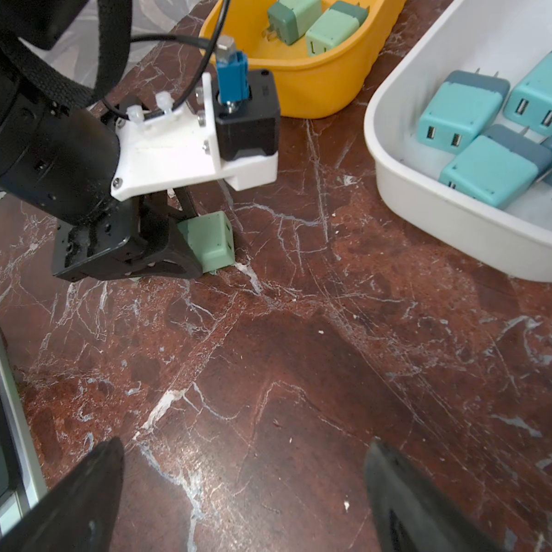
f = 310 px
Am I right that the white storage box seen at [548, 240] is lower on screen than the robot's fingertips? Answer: no
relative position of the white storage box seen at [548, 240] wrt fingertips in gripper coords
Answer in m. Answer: 0.139 m to the right / 0.039 m up / 0.072 m forward
